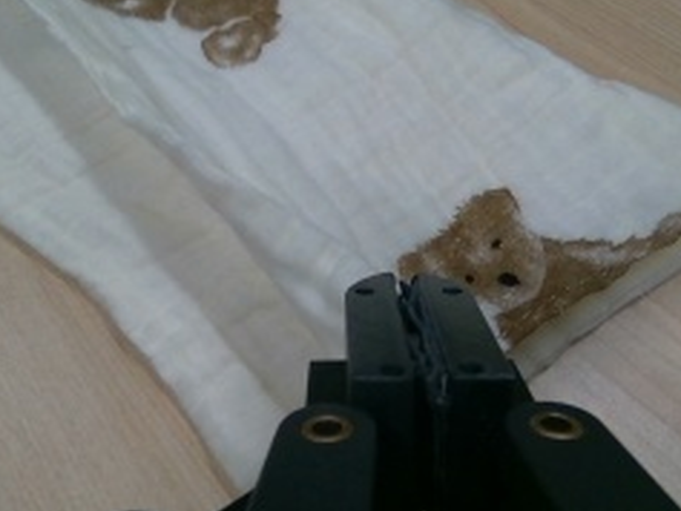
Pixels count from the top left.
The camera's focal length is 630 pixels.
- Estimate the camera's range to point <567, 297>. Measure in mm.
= 144
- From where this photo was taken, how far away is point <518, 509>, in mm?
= 66
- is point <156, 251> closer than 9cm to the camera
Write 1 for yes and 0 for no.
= 0
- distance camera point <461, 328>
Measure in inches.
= 3.3
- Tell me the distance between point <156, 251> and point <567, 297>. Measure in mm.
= 104
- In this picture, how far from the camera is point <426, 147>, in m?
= 0.178
